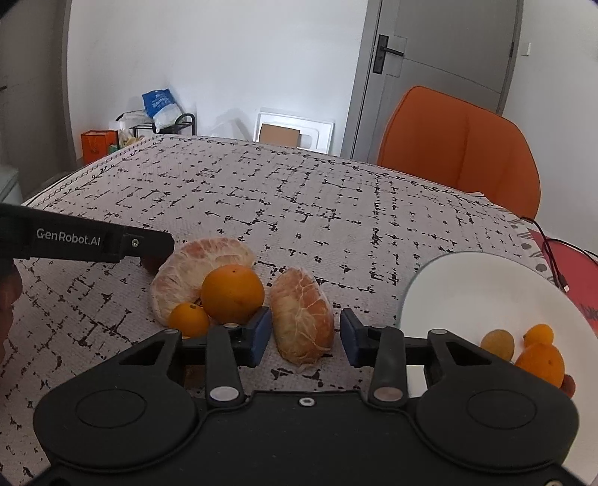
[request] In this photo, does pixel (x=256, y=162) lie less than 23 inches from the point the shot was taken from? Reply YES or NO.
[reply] YES
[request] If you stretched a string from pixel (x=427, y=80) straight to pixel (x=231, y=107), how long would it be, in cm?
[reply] Somewhere around 120 centimeters.
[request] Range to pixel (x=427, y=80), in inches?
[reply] The depth is 49 inches.
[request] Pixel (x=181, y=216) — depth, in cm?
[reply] Roughly 24 centimeters.
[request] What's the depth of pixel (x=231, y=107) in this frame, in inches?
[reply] About 62 inches.
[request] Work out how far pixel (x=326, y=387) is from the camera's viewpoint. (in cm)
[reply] I'd say 14 centimeters.
